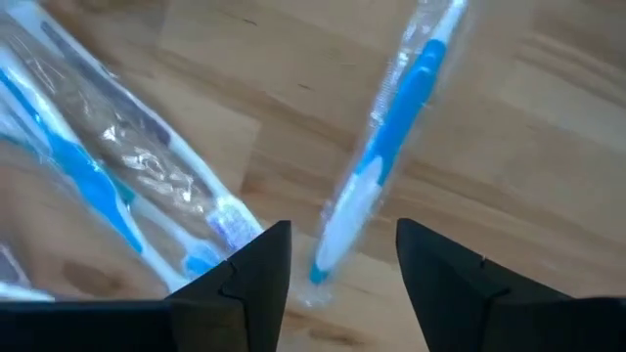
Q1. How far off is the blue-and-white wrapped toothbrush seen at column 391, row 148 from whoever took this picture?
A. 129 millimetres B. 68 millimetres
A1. A

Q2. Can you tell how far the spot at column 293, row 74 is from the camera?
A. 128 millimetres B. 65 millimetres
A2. A

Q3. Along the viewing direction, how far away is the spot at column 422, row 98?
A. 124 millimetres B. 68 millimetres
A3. A

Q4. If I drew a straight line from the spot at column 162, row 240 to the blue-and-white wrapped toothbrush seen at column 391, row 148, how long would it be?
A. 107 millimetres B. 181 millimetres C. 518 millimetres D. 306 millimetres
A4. A

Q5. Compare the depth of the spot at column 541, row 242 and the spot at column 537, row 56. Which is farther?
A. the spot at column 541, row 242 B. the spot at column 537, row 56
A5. A

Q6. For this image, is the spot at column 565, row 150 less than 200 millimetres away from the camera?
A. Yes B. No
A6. A

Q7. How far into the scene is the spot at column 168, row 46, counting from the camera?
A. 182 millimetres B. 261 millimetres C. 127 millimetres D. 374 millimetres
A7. C

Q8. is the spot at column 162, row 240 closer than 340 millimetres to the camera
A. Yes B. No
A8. A

